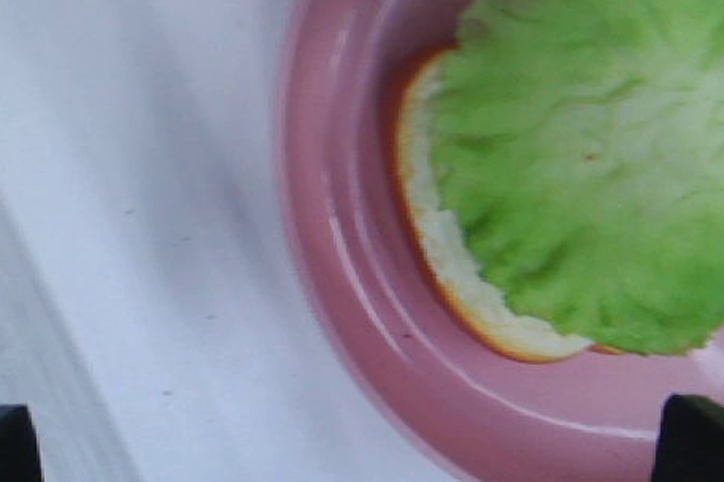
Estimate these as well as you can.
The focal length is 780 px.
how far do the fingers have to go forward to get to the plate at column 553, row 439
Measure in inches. 4.0in
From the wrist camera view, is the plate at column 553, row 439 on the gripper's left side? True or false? false
